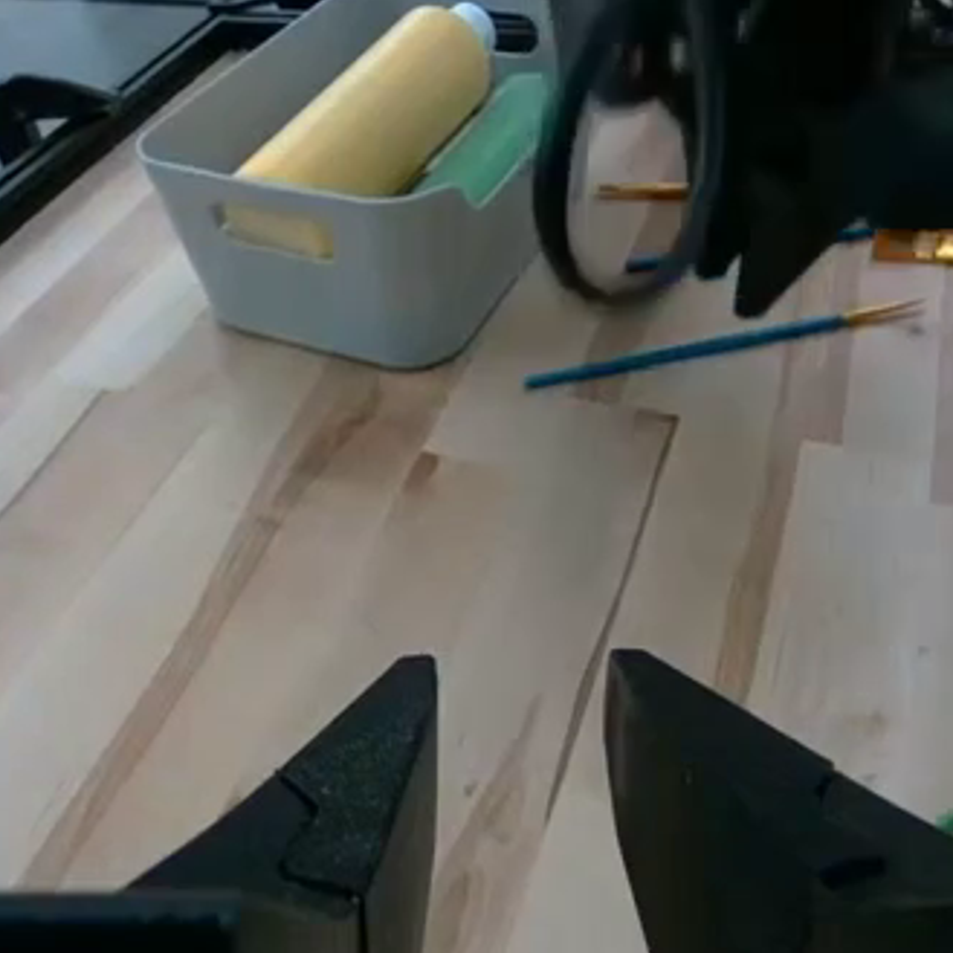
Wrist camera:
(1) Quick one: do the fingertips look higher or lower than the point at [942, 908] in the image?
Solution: Higher
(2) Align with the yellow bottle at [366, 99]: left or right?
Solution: Left
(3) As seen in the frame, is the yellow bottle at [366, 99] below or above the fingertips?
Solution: Above
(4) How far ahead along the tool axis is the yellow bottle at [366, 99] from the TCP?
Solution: 316 mm
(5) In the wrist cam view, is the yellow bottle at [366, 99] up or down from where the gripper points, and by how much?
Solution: Up: 89 mm
